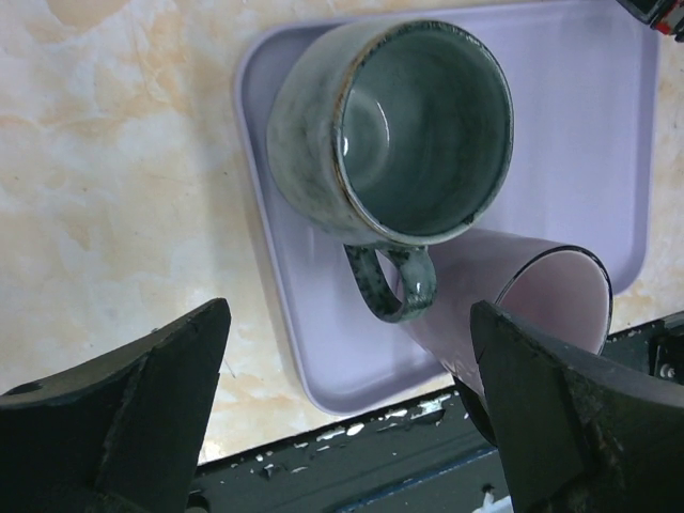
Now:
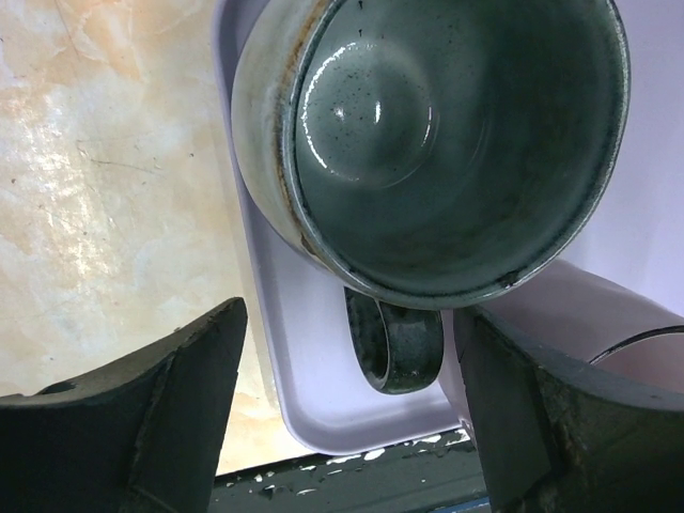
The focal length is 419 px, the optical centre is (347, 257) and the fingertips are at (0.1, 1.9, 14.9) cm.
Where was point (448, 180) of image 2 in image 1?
[408, 177]
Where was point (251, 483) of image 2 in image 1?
[253, 463]
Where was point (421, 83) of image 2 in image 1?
[378, 115]
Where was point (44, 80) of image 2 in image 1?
[121, 114]
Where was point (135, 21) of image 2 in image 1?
[194, 76]
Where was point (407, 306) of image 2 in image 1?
[414, 243]
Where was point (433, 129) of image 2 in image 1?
[391, 145]
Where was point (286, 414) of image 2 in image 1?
[307, 385]
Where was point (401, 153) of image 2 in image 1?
[371, 164]
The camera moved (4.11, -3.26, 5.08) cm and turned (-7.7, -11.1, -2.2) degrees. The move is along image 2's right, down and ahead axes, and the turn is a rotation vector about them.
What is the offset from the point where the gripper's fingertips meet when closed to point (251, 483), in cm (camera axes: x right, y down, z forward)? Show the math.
In image 1: (253, 463)
Lens distortion: small
With the camera's turn undone = (253, 463) rotated by (7.7, 11.1, 2.2) degrees = (332, 391)
Parallax in y = 391 - 483 = -92 px
Pixels from centre = 391 - 257 = 134 px
Depth = (focal length * move down - pixels from centre * move ahead) / parallax = (419 * (-3.26) - 134 * 5.08) / (-92) = (-1365.94 - 680.72) / (-92) = -2046.66 / (-92) = 22.2 cm
Right of the camera ≈ -5.2 cm
Down from the camera ≈ 12.1 cm
From the fingertips = (right, down, depth) - fingertips = (-5.2, 12.1, 22.2) - (0.1, 1.9, 14.9) = (-5.3, 10.2, 7.3) cm
Between the fingers? no
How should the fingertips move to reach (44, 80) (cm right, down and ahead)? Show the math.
In image 1: (121, 114)
Lens distortion: small
With the camera's turn undone = (121, 114) rotated by (7.7, 11.1, 2.2) degrees = (214, 55)
Parallax in x = 214 - 44 = 170 px
Pixels from centre = 214 - 347 = -133 px
Depth = (focal length * move right - pixels from centre * move ahead) / parallax = (419 * 4.11 - (-133) * 5.08) / 170 = (1722.09 - (-675.64)) / 170 = 2397.73 / 170 = 14.1 cm
Right of the camera ≈ -10.4 cm
Down from the camera ≈ -6.0 cm
From the fingertips = (right, down, depth) - fingertips = (-10.4, -6.0, 14.1) - (0.1, 1.9, 14.9) = (-10.5, -7.9, -0.8) cm
Between the fingers? no
